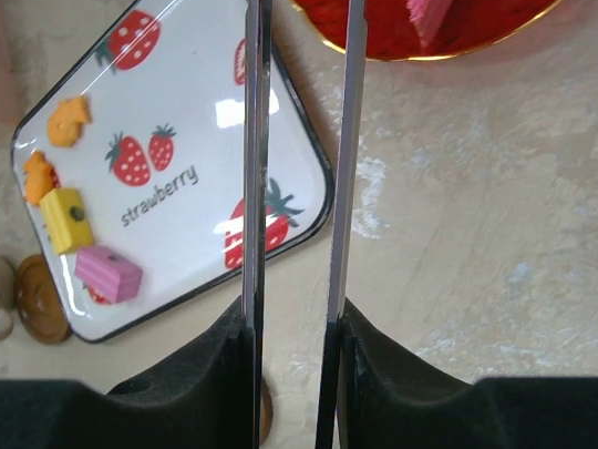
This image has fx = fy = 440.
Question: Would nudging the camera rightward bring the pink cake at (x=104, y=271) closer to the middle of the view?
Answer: no

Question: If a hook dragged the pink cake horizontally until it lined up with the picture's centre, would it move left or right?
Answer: right

